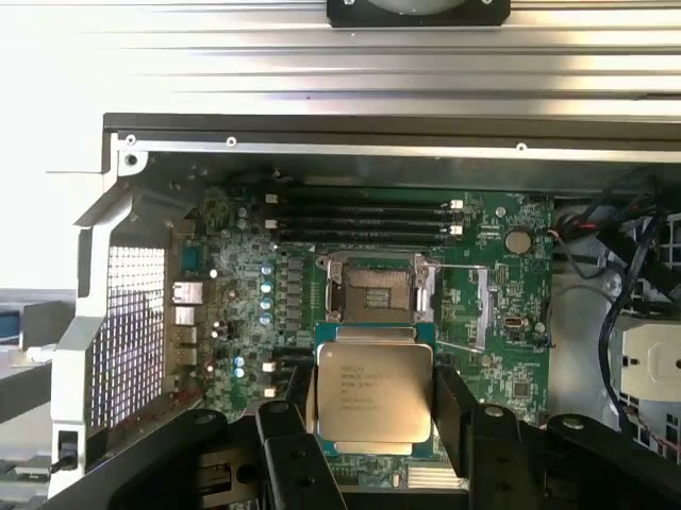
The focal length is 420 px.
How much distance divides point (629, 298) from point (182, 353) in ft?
1.153

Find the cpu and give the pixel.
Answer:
(372,394)

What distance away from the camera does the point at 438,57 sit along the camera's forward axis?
369 millimetres

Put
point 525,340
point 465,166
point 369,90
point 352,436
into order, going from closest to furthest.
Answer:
1. point 352,436
2. point 465,166
3. point 525,340
4. point 369,90

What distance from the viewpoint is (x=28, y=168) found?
38.4 centimetres

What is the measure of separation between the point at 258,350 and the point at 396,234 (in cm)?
15.2

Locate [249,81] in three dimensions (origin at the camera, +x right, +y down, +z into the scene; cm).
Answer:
(-8.1, -16.1, 37.5)

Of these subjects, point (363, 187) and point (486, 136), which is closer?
point (486, 136)

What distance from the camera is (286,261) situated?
1.161 ft

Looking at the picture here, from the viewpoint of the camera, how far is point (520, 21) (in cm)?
36.6

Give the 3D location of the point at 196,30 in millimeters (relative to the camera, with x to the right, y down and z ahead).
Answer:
(-130, -210, 378)

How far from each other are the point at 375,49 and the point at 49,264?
0.356 m

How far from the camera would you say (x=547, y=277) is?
0.347 m

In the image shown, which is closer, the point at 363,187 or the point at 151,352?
the point at 151,352

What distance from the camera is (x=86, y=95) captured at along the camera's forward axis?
0.381 meters

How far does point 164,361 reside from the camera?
32.2 centimetres

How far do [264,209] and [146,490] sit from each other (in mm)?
286

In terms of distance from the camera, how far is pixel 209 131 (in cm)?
20.5
